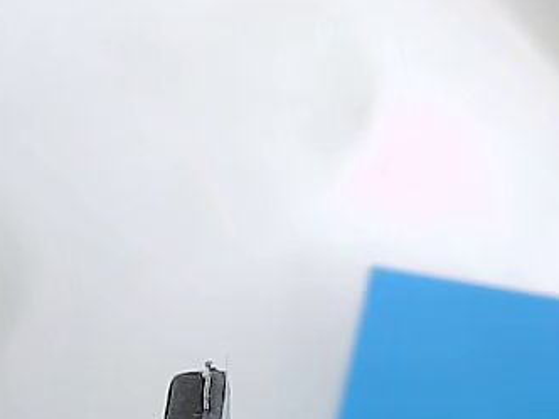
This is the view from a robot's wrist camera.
The distance between the camera and the spot at (202, 212) comes out to 247 millimeters.
The spot at (100, 295) and the spot at (202, 212) sit about 28 millimeters from each other.
Relative to the camera, the spot at (214, 328) sits at a depth of 235 millimeters.
The z-distance from the camera to the spot at (243, 96) is 260 millimeters.
Measured from the camera, the spot at (194, 229) is 246 millimeters away.
The photo places the spot at (310, 14) at a depth of 268 millimeters.
The distance between the camera and the spot at (524, 143) comes out to 247 millimeters.
Between the spot at (194, 229) and the spot at (214, 328), the distance is 23 millimeters.
